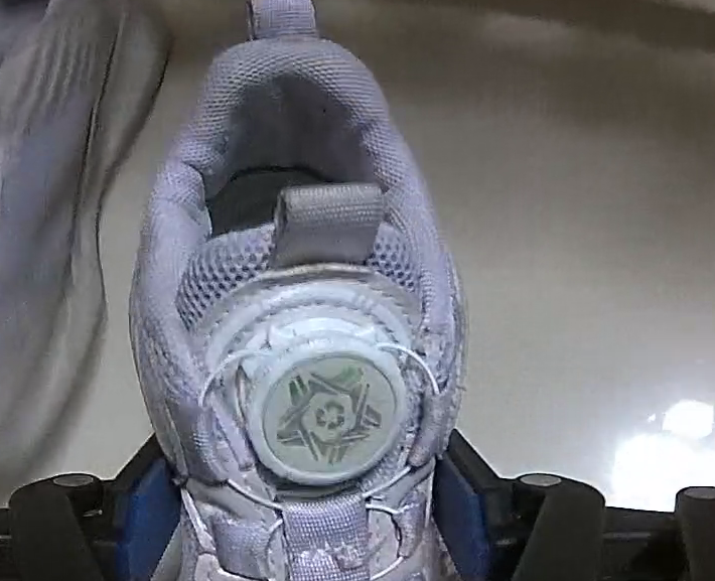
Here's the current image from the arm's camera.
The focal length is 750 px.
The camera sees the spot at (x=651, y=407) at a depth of 8.2 inches.
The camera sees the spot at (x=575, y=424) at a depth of 8.3 inches.
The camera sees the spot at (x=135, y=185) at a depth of 10.8 inches.
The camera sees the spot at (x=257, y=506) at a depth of 4.2 inches.
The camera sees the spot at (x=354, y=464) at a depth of 4.2 inches.
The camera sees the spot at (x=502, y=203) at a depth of 9.6 inches.
